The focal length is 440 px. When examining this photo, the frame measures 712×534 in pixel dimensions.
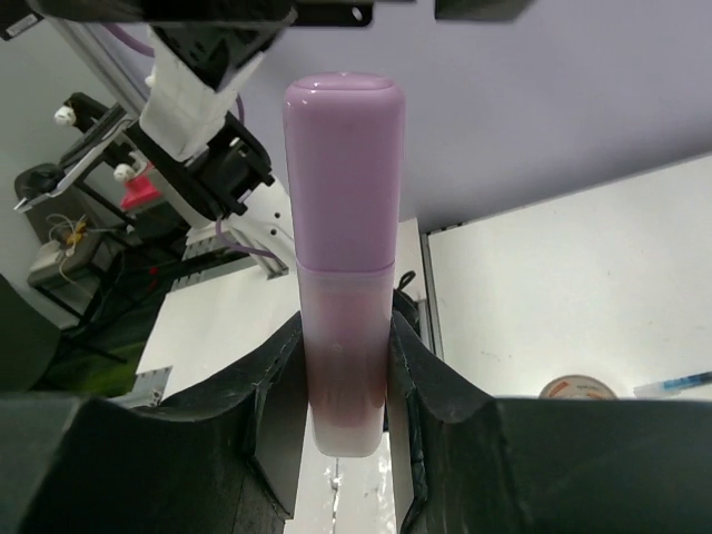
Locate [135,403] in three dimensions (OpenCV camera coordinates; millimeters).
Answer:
(-427, 258, 801)

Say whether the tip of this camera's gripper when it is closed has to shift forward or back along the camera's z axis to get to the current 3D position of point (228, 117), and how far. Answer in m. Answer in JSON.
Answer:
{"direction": "forward", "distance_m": 0.296}

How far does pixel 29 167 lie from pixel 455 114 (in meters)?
2.533

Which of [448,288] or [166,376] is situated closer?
[448,288]

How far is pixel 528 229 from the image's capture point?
2.345 feet

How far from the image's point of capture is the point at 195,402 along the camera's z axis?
7.3cm

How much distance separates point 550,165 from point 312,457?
59.8 cm

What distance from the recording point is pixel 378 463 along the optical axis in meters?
0.556

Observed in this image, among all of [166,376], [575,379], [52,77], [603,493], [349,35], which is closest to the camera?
[603,493]

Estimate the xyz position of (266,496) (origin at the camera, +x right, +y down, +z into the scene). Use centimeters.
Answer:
(-1.8, 4.3, 8.0)

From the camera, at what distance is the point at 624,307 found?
1.857ft

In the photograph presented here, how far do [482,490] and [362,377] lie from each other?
0.086m

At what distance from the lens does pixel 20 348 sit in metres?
1.627

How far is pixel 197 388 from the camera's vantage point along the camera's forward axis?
81 millimetres

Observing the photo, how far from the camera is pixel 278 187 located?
48.6cm

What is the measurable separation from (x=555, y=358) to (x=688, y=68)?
46.3cm

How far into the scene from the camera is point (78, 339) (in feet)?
7.809

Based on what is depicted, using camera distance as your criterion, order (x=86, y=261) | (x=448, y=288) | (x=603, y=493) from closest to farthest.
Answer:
(x=603, y=493) < (x=448, y=288) < (x=86, y=261)

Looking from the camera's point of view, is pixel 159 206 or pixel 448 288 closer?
pixel 448 288

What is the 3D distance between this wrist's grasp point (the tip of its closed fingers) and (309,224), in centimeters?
6.0

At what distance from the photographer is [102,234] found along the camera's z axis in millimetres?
2425

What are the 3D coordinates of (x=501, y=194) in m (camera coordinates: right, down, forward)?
(0.242, -0.124, 0.780)

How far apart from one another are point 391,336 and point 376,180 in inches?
1.81

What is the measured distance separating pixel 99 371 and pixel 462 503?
8.613 ft

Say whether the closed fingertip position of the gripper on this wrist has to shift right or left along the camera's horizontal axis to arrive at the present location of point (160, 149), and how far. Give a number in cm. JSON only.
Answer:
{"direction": "left", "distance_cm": 18.8}

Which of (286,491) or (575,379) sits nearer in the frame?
(286,491)

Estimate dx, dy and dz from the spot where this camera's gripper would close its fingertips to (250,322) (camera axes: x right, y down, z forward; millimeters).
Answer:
(-213, 92, 680)
